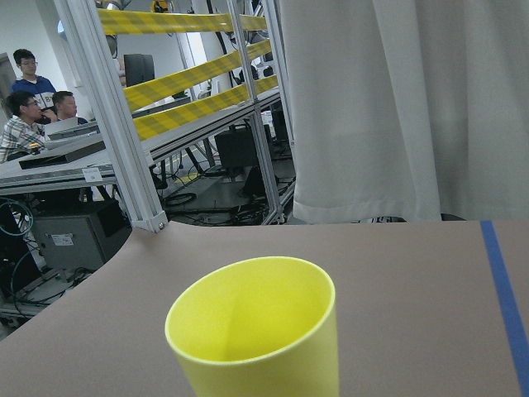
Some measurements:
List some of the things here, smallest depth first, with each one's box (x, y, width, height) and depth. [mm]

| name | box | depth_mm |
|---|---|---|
| yellow cup | [165, 256, 174, 141] | 213 |
| aluminum frame | [55, 0, 113, 232] | 412 |
| white curtain | [280, 0, 249, 222] | 808 |
| aluminum frame | [262, 0, 33, 164] | 929 |
| yellow striped tape | [124, 41, 147, 71] | 1466 |
| yellow striped tape | [134, 84, 115, 56] | 1499 |
| yellow striped tape | [98, 9, 169, 26] | 1668 |

